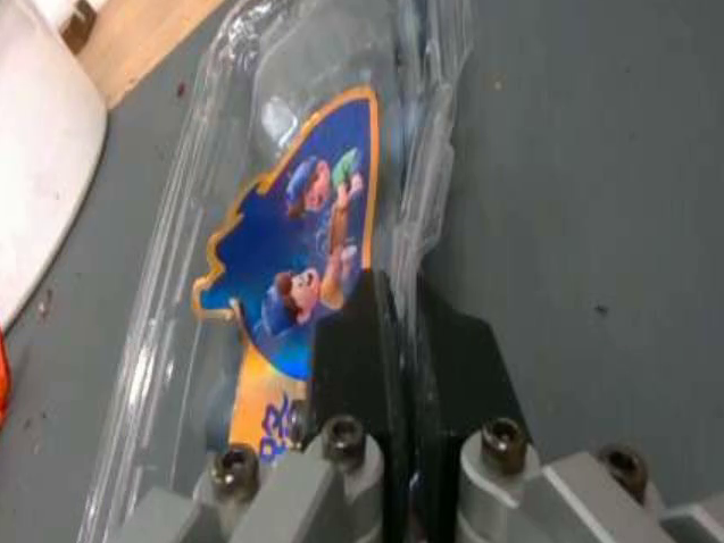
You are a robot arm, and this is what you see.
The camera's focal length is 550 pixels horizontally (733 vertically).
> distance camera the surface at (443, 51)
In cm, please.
18.4 centimeters
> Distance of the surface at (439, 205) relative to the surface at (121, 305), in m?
0.168 meters
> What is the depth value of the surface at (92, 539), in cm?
19.1 centimeters
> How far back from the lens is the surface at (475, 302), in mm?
141 millimeters
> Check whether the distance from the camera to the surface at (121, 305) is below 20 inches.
yes
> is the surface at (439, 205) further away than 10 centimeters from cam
yes
